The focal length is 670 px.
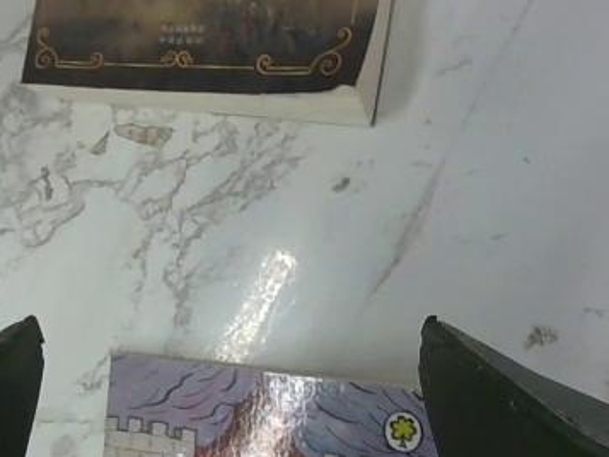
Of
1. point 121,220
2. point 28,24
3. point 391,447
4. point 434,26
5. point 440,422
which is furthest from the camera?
point 28,24

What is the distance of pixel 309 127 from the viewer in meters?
0.254

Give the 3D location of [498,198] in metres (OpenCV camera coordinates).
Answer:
(0.066, -0.010, 0.235)

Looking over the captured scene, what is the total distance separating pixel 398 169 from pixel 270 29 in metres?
0.067

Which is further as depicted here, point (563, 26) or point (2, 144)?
point (2, 144)

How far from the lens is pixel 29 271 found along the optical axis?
0.908 ft

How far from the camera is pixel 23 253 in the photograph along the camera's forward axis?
0.916 ft

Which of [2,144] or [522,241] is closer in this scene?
[522,241]

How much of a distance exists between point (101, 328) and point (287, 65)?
128mm

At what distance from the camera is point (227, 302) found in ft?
0.831

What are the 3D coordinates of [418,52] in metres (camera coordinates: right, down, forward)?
(0.041, -0.064, 0.248)

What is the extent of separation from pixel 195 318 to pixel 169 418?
4.0cm

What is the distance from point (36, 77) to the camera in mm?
264

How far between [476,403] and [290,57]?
14.8 centimetres

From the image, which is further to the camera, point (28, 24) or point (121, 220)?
point (28, 24)

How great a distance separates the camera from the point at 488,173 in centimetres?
23.7

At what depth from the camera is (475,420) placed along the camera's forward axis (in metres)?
0.118

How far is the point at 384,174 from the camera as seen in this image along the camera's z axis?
0.245m

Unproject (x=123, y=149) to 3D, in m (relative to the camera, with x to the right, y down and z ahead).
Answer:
(-0.075, -0.033, 0.273)

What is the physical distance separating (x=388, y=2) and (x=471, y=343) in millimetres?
150

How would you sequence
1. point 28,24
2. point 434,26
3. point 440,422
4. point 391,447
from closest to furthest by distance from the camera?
point 440,422 → point 391,447 → point 434,26 → point 28,24

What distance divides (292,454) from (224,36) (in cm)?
15.1

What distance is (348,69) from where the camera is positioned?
0.219 m
